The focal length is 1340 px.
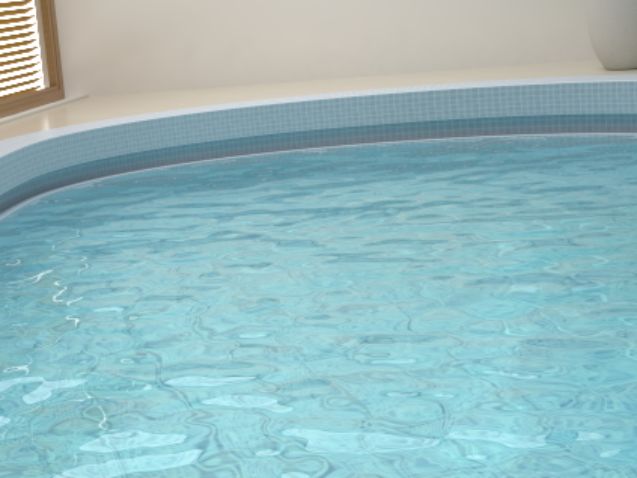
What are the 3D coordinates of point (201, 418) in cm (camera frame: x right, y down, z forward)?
(-33, 50, 373)

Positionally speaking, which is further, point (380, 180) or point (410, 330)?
point (380, 180)

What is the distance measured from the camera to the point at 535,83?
29.1ft

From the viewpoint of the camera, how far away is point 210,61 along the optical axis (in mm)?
11718

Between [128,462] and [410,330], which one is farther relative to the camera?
[410,330]

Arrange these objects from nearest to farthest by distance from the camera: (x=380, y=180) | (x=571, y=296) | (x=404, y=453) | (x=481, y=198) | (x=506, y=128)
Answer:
(x=404, y=453)
(x=571, y=296)
(x=481, y=198)
(x=380, y=180)
(x=506, y=128)

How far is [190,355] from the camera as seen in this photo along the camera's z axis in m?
4.38

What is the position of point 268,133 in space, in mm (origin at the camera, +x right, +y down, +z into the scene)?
(-340, -712, 9091)

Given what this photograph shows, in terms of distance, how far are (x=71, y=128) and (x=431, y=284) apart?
407cm

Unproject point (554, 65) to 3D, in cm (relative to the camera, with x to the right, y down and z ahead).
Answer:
(185, -137, 1095)

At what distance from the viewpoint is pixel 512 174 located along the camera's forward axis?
7.49 meters

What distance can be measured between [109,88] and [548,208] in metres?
6.36

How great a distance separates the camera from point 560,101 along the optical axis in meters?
8.80

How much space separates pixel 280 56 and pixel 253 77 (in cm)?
30

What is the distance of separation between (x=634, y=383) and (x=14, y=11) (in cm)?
883

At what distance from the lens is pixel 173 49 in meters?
11.8

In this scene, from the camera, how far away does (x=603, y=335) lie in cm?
430

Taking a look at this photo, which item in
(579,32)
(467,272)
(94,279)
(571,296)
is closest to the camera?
(571,296)

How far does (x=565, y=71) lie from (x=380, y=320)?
613 cm

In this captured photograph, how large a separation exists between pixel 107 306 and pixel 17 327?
15.3 inches

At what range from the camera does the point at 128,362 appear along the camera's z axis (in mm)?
4335

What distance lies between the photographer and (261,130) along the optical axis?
9.07 meters
